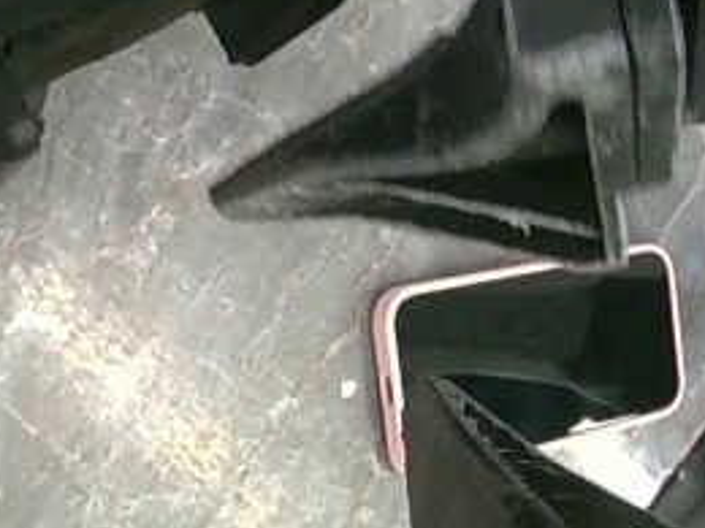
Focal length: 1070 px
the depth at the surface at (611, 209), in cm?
18.8 cm.
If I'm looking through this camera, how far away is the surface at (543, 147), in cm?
18.0 cm.
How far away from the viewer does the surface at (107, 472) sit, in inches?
13.9 in.
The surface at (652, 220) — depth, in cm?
49.1 cm.
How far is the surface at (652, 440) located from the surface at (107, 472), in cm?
25.5 cm.
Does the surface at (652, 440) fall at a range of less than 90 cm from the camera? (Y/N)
Y.
